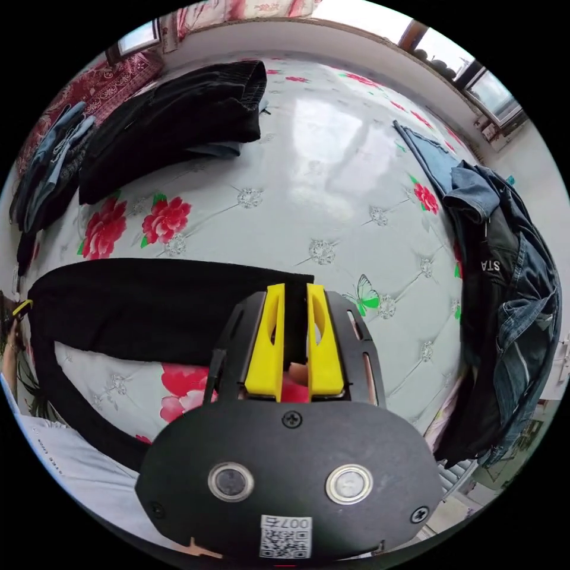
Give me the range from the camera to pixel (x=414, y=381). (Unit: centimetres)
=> 21.4 centimetres
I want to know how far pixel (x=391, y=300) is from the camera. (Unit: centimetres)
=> 22.3 centimetres
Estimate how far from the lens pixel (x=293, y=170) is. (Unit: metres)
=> 0.234 metres
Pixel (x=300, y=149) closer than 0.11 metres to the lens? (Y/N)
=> N
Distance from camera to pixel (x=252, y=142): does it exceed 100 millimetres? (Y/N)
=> Y
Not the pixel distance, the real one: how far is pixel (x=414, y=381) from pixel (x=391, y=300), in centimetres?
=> 15.7 centimetres
